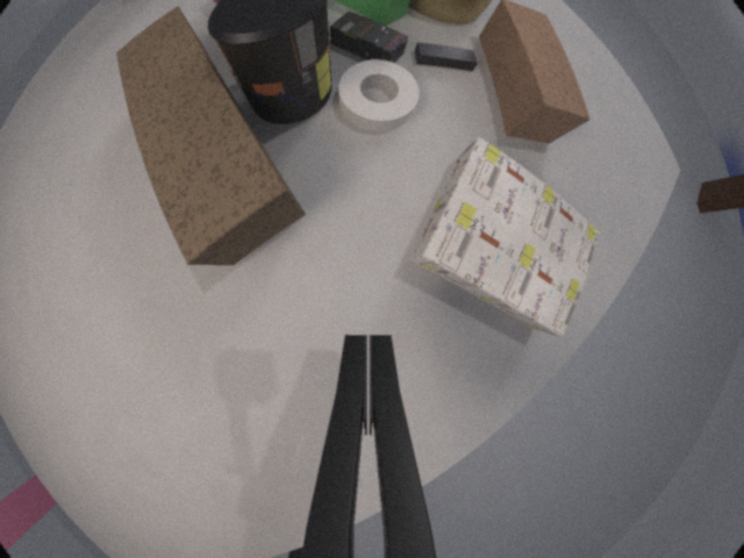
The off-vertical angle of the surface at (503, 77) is 0 deg.
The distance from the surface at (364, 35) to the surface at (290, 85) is 10.2 centimetres.
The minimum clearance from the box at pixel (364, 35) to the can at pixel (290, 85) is 3.2 centimetres.
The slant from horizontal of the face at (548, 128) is 90 deg.
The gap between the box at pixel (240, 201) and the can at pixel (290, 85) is 0.9 centimetres.
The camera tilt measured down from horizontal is 85 deg.
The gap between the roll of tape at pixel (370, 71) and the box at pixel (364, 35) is 0.5 centimetres.
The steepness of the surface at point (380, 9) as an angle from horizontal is 90 deg.
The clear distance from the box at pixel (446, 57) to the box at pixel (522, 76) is 2.1 centimetres.
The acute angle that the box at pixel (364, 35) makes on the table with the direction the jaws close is 32 deg.
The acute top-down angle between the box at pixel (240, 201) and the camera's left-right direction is 57 deg.
